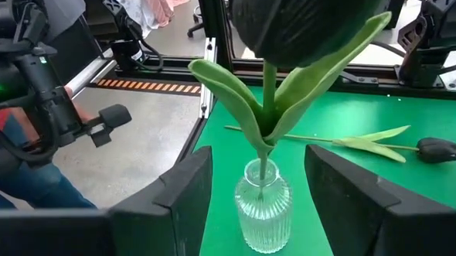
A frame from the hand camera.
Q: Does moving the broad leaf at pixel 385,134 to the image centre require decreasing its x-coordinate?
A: yes
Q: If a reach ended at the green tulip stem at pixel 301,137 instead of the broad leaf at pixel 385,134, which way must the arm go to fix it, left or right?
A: right
